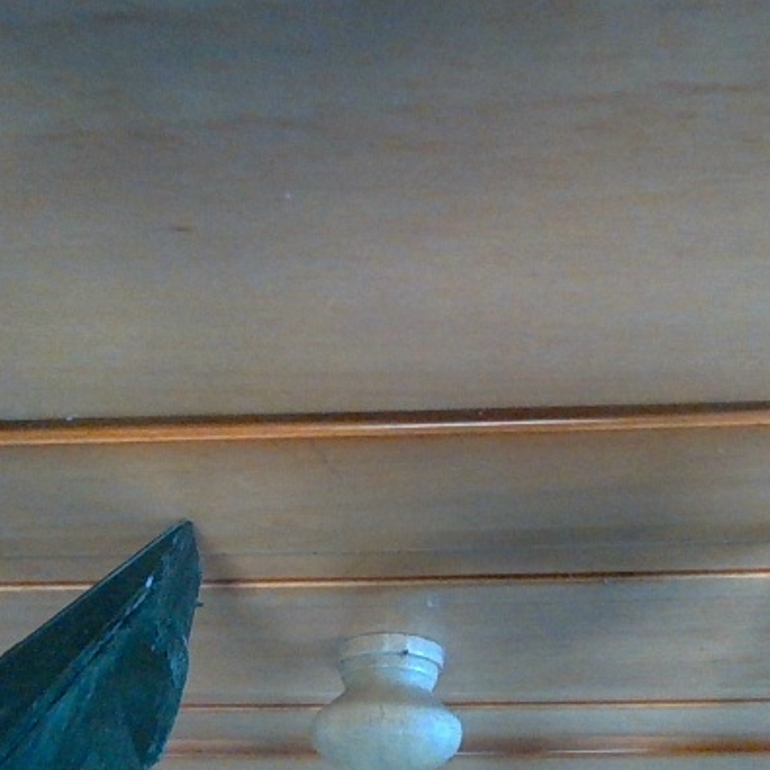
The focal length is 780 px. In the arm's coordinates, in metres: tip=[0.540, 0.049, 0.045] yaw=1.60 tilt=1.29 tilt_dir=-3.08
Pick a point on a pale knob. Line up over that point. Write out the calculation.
Pale knob: pixel (389, 714)
Where the gripper would land: (495, 536)
Gap right in the picture ~ -0.019 m
Gap up in the picture ~ -0.008 m
Picture right, in the arm's axes = (cos(yaw), sin(yaw)) = (cos(1.60), sin(1.60)) = (-0.029, 1.000)
Picture up, in the arm's axes = (-sin(yaw), cos(yaw)) = (-1.000, -0.029)
Move = gap right * picture right + gap up * picture up = -0.019 * (-0.029, 1.000) + (-0.008) * (-1.000, -0.029) = (0.009, -0.019) m
Target = tip + move = (0.540, 0.049) + (0.009, -0.019) = (0.549, 0.030) m
Length of the move = sqrt(0.009**2 + (-0.019)**2) = 0.021 m
Lined up to begin with (within 0.02 m)? 0.021 >= 0.02, so no
